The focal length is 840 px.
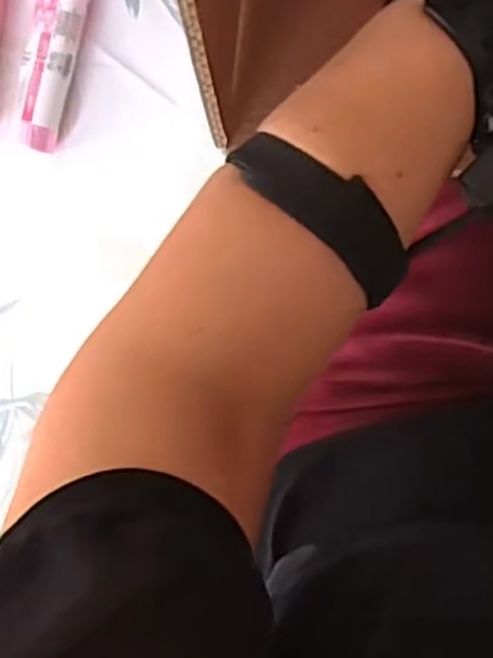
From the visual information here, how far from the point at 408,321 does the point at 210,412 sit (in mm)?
248

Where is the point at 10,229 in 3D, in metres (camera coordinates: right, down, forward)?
(-0.153, -0.065, 0.550)

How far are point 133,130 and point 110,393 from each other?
337 mm

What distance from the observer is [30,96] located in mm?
510

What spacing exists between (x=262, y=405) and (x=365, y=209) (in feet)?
0.249

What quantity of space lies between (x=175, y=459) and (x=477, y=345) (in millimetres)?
288

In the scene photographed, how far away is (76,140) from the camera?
54.4 centimetres

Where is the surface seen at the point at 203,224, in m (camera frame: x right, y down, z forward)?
(-0.014, -0.034, 0.272)

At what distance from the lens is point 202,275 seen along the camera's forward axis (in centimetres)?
26.4

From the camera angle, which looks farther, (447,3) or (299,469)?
(299,469)

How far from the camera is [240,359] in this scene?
0.266 meters

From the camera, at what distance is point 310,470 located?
1.488ft

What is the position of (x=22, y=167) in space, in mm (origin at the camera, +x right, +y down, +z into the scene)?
(-142, -103, 539)

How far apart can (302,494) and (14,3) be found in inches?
13.62

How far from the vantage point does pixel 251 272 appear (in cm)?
26.5

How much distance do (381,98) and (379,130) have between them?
0.035ft

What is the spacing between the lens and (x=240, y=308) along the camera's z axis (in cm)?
26.3

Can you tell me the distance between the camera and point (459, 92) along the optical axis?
286mm

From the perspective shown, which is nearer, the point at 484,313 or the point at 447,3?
the point at 447,3

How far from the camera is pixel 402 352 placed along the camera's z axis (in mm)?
486
